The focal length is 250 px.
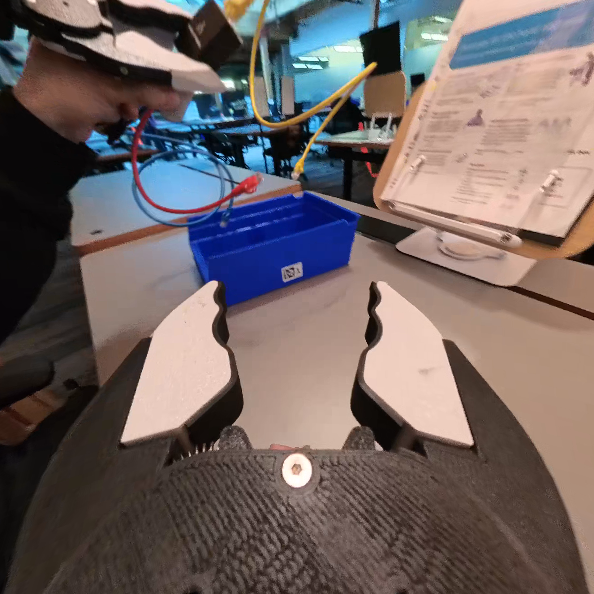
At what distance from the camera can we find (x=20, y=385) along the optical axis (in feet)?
1.237

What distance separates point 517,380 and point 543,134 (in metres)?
0.321

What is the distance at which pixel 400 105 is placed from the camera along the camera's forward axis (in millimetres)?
1655

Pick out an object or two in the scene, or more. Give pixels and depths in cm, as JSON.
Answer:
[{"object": "grey table", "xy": [305, 347], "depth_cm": 35.2}, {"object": "blue bin", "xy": [273, 247], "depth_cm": 40.1}, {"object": "document stand", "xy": [482, 151], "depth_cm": 38.0}, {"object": "switch", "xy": [212, 35], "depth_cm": 23.2}]

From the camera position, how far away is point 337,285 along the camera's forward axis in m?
0.464

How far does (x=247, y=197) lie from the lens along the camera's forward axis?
86.9 centimetres

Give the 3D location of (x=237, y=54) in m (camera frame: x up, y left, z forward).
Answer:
(4.636, 1.143, 4.760)

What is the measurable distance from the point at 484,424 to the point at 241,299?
40.5cm

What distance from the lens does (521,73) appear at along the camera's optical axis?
0.347m

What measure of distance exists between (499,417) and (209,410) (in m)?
0.075

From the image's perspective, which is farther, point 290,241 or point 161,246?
point 161,246

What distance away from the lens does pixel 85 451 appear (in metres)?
0.056

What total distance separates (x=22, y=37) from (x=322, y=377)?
6380 mm

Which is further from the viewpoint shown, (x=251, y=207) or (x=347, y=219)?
(x=251, y=207)

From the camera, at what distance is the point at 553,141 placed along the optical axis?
12.70 inches

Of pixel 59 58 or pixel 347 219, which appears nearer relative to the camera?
pixel 59 58

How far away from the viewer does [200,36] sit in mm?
237

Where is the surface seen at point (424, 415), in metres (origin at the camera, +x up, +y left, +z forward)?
(-0.030, -0.033, 0.064)
